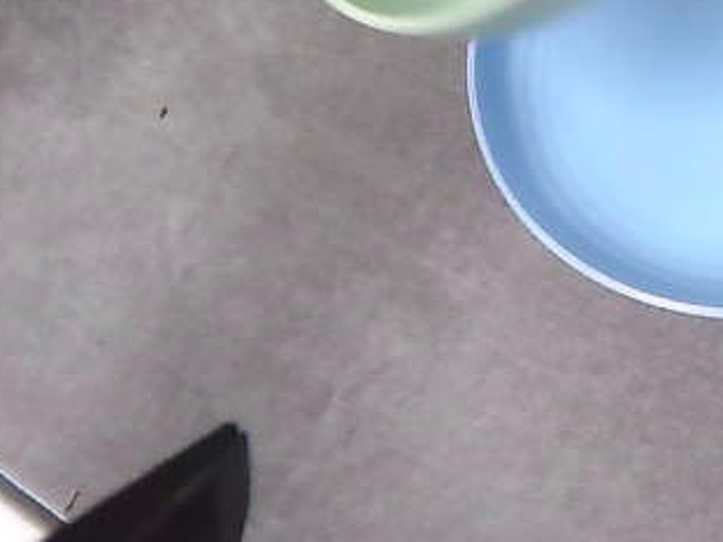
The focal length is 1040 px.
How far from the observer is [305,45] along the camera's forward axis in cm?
43.3

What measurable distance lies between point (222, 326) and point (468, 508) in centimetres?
12.1

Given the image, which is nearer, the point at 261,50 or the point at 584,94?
the point at 584,94

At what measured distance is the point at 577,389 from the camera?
34.2 centimetres

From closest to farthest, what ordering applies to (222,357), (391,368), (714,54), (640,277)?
(640,277)
(714,54)
(391,368)
(222,357)

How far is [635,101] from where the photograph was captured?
354mm

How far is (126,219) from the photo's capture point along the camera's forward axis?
446 mm

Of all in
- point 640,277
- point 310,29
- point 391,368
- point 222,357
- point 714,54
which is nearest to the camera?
point 640,277

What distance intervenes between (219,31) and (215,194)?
0.075 meters

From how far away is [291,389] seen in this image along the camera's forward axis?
15.33 inches

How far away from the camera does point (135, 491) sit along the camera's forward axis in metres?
0.110

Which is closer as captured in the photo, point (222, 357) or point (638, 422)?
point (638, 422)

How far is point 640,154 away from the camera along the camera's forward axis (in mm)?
348

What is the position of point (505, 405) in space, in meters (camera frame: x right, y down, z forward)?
(0.048, 0.045, 0.351)

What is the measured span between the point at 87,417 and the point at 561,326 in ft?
0.619

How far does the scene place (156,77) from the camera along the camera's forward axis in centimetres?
46.2

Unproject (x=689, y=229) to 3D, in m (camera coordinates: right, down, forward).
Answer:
(0.107, -0.013, 0.334)

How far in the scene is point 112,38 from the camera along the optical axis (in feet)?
1.574

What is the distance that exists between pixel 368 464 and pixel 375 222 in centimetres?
8.8

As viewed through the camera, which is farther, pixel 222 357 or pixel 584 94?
pixel 222 357

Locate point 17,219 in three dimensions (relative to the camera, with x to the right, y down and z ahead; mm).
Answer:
(-143, -23, 472)

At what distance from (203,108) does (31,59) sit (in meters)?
0.101

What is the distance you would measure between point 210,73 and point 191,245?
0.250 feet
